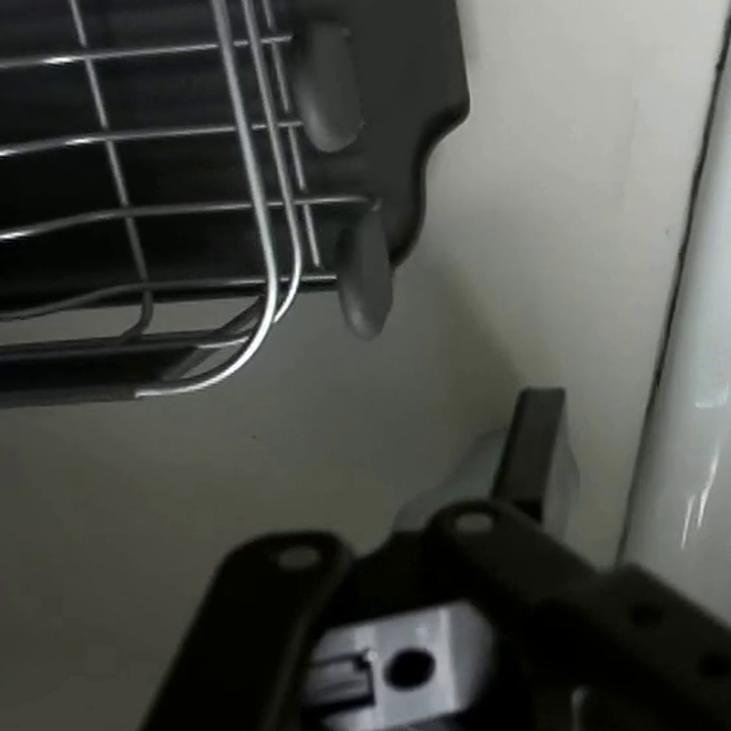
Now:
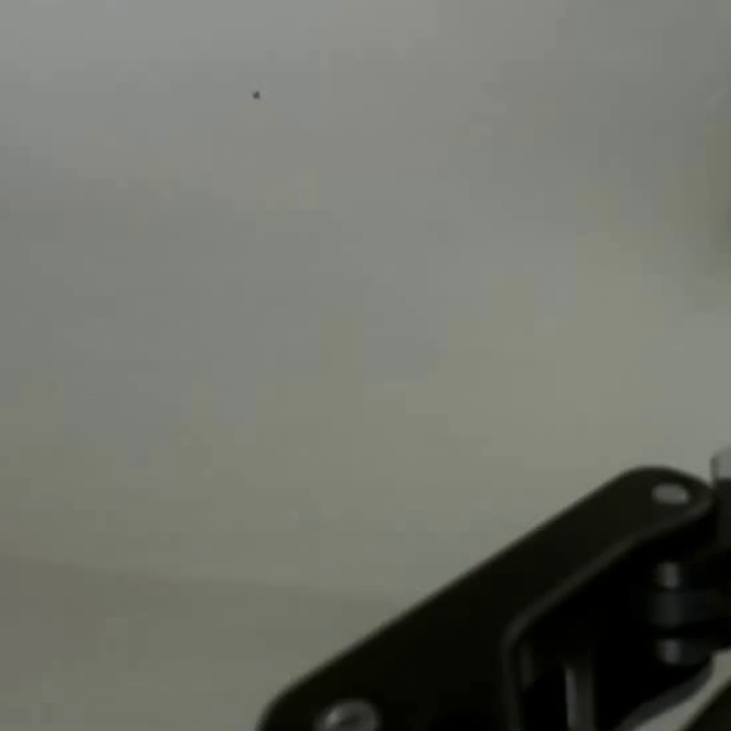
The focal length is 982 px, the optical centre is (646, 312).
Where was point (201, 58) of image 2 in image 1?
[229, 421]
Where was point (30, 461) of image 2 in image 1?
[147, 601]
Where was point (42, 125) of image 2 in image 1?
[156, 448]
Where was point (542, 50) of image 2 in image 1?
[391, 419]
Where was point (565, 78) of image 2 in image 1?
[403, 432]
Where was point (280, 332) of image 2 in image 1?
hidden
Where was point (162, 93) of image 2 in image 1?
[211, 435]
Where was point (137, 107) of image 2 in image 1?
[199, 441]
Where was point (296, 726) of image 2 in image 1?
on the gripper
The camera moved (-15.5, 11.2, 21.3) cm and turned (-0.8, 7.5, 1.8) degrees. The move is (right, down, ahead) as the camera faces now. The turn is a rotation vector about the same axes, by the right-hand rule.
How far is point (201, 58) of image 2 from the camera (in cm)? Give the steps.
Same point in image 1: (229, 421)
Lens distortion: small
With the camera's turn undone = (229, 421) rotated by (0.8, -7.5, -1.8) degrees = (72, 430)
Disparity in y = 430 - 58 = 372 px
Pixels from centre = 430 - 312 = 118 px
Depth = (focal length * move down - pixels from centre * move ahead) / disparity = (982 * 11.2 - 118 * 21.3) / 372 = (10998.4 - 2513.4) / 372 = 8485 / 372 = 22.8 cm
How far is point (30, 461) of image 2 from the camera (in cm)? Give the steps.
Same point in image 1: (147, 601)
Lens distortion: small
With the camera's turn undone = (147, 601) rotated by (0.8, -7.5, -1.8) degrees = (-14, 627)
Disparity in y = 627 - 461 = 166 px
Pixels from centre = 627 - 312 = 315 px
Depth = (focal length * move down - pixels from centre * move ahead) / disparity = (982 * 11.2 - 315 * 21.3) / 166 = (10998.4 - 6709.5) / 166 = 4288.9 / 166 = 25.8 cm
